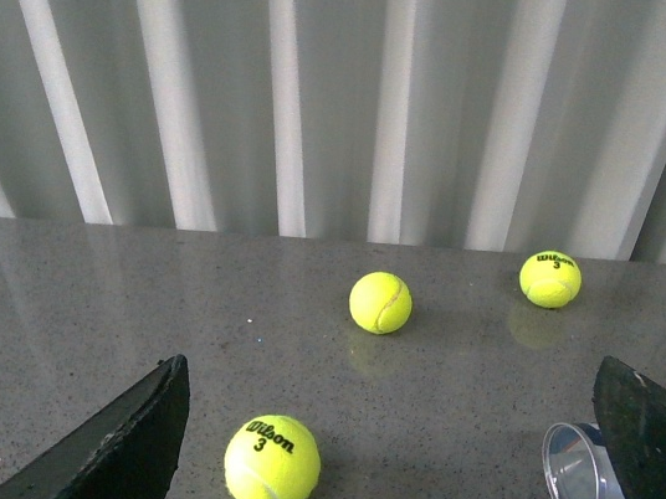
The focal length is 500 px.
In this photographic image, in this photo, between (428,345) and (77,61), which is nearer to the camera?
(428,345)

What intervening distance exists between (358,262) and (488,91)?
0.274 metres

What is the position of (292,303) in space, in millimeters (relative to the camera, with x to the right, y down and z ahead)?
(-47, 64, 582)

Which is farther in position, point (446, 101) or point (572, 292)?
point (446, 101)

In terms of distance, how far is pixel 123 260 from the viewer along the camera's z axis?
2.154 ft

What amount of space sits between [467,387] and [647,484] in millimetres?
407

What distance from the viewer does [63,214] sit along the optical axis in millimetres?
790

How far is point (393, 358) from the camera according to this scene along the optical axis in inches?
19.86

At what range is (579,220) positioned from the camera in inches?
27.76

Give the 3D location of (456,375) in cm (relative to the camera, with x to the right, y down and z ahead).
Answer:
(12.3, 12.6, 48.6)

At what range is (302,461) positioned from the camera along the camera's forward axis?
0.333 meters

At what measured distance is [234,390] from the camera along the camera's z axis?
0.457 m

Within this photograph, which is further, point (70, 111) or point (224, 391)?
point (70, 111)

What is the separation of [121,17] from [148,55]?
56mm

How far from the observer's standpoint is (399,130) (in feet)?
2.117

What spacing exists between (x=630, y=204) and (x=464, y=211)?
0.220 m

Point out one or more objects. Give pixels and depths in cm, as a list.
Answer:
- tennis ball [271, 463]: 32.4 cm

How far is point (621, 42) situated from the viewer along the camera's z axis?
587mm
